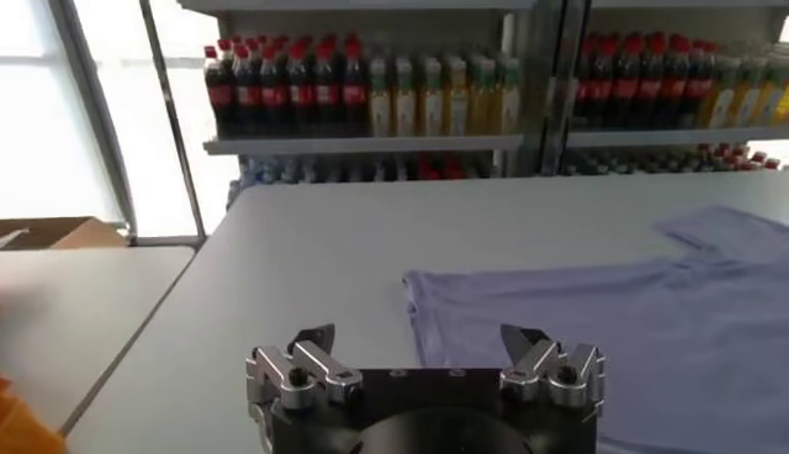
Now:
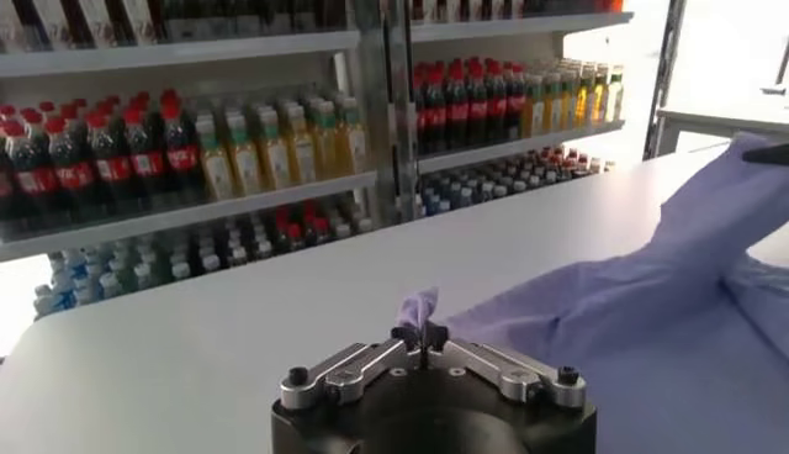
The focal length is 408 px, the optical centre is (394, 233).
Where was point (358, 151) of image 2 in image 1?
[509, 113]
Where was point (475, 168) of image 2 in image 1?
[629, 153]
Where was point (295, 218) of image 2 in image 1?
[436, 167]
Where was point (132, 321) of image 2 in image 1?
[309, 202]
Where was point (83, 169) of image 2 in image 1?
[280, 91]
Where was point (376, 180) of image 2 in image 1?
[520, 145]
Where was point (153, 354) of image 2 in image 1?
[322, 226]
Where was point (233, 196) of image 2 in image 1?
[387, 135]
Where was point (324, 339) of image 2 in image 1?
[453, 246]
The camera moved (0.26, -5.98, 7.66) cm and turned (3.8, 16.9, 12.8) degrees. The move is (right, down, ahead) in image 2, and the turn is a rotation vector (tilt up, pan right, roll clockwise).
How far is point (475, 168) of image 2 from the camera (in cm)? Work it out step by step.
Same point in image 1: (629, 153)
Lens distortion: small
Corrected for the turn = (629, 153) rotated by (-3.8, -16.9, -12.8) degrees = (470, 156)
Disparity in y = 156 - 168 = -12 px
Pixels from centre = 156 - 233 = -77 px
Depth = (focal length * move down - pixels from centre * move ahead) / disparity = (408 * (-5.98) - (-77) * 7.66) / (-12) = (-2439.84 - (-589.82)) / (-12) = -1850.02 / (-12) = 154.2 cm
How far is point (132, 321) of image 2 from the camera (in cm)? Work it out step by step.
Same point in image 1: (309, 202)
Lens distortion: small
Corrected for the turn = (309, 202) rotated by (-3.8, -16.9, -12.8) degrees = (170, 263)
Disparity in y = 263 - 321 = -58 px
Pixels from centre = 263 - 233 = 30 px
Depth = (focal length * move down - pixels from centre * move ahead) / disparity = (408 * (-5.98) - 30 * 7.66) / (-58) = (-2439.84 - 229.8) / (-58) = -2669.64 / (-58) = 46.0 cm
